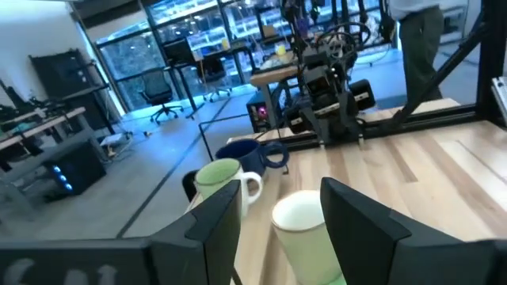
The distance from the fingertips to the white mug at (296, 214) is 27.1 centimeters.
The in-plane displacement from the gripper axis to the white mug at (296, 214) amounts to 4.7 centimeters to the right and 16.2 centimeters down.
